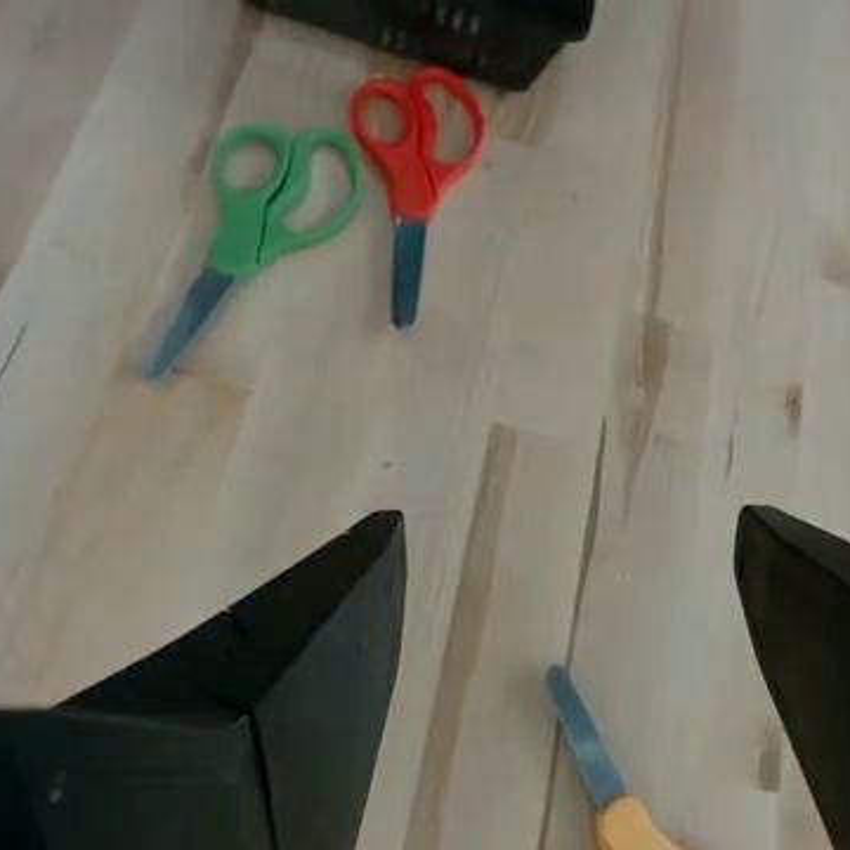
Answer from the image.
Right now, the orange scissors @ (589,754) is 17.9 centimeters from the gripper tips.
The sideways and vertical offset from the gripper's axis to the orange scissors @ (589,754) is 1.4 centimeters right and 14.2 centimeters down.
